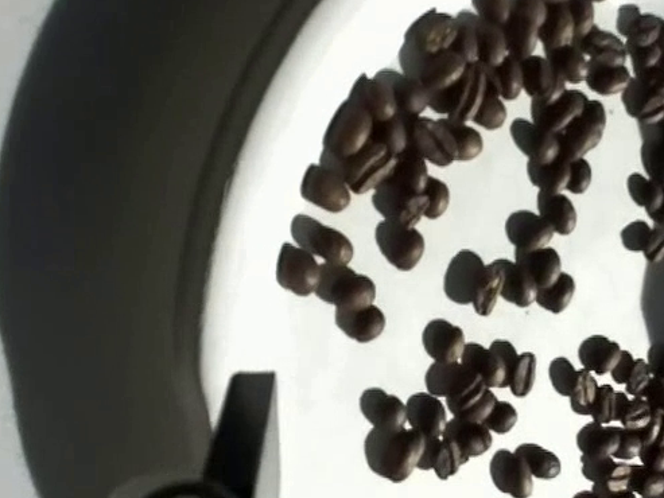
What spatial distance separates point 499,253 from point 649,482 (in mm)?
91

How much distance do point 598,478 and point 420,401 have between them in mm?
71

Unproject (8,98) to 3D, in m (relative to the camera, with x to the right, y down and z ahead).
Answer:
(-0.055, -0.025, 0.171)

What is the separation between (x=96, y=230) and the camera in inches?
7.15

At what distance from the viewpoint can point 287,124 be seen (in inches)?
7.11

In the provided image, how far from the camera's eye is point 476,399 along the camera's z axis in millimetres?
231

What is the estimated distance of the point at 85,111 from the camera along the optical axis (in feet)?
0.59

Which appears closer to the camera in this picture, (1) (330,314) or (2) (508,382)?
(1) (330,314)

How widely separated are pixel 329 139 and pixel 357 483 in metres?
0.08

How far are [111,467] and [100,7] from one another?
8.5cm

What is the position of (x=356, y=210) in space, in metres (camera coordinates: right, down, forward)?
(0.005, -0.008, 0.212)

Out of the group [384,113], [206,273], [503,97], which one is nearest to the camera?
[206,273]

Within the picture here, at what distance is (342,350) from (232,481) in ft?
0.30

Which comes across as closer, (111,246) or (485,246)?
(111,246)

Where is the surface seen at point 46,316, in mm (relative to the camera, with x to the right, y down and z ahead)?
(-51, 12, 178)

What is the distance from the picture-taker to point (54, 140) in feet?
0.58

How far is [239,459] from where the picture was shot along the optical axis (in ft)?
0.42

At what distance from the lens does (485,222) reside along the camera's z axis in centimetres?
23.3

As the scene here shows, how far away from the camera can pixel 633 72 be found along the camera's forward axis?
25.5 cm

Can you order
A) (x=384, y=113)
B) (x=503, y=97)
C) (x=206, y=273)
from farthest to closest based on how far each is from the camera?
(x=503, y=97) → (x=384, y=113) → (x=206, y=273)

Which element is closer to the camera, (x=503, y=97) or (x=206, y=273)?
(x=206, y=273)

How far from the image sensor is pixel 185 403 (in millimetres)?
178

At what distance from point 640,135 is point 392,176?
0.271 ft
